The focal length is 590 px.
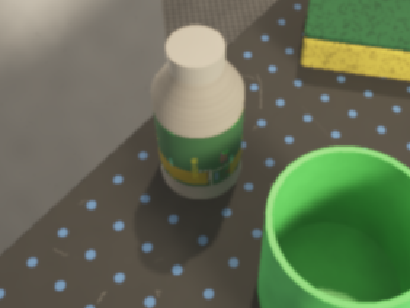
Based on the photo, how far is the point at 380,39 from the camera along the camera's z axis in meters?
0.400

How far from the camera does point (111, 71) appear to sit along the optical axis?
94.6cm

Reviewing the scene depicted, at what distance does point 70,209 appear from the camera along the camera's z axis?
0.374 metres

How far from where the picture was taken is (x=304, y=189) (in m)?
0.319

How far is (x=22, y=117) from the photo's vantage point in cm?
83.9
